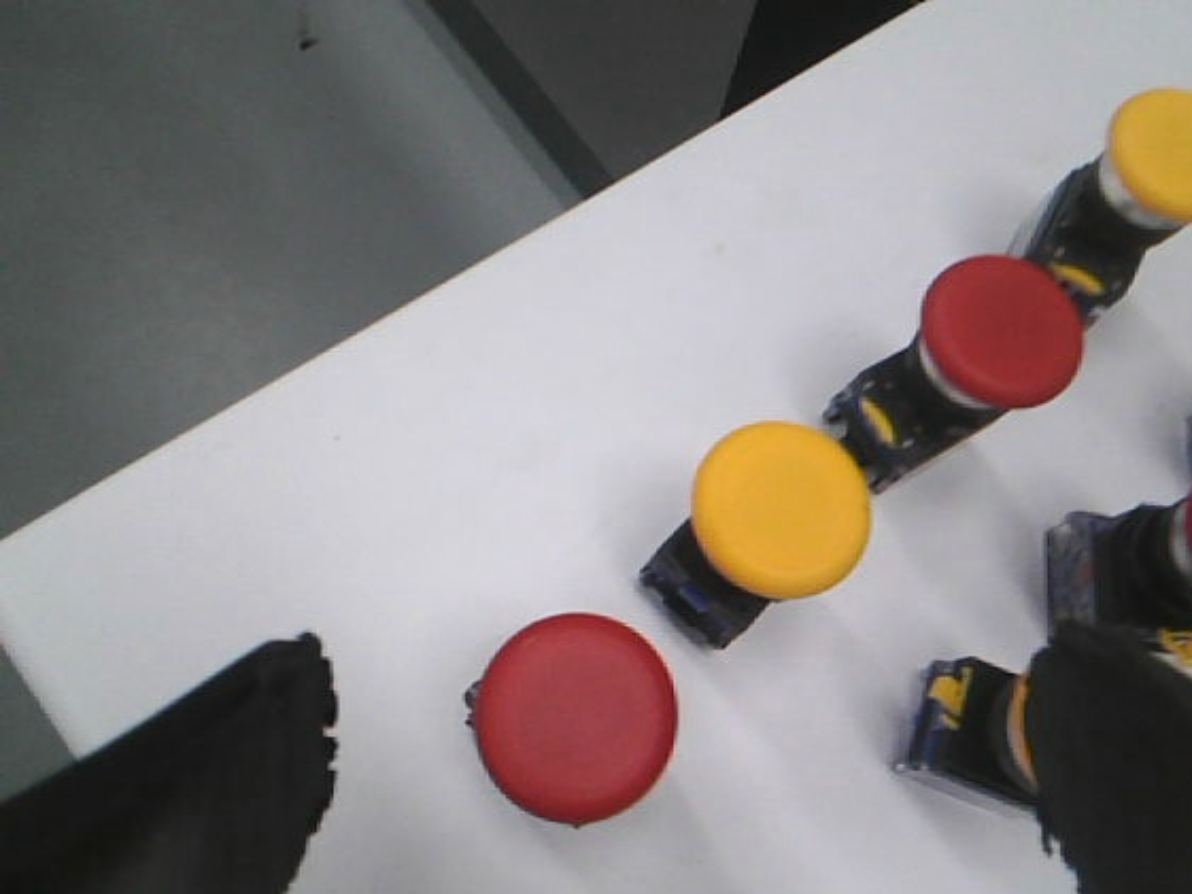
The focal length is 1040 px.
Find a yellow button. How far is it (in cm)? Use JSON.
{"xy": [780, 497], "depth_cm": 21.4}
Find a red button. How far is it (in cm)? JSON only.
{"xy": [574, 710], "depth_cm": 19.5}
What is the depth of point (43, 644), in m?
0.251
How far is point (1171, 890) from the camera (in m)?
0.084
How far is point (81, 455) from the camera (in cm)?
99.5
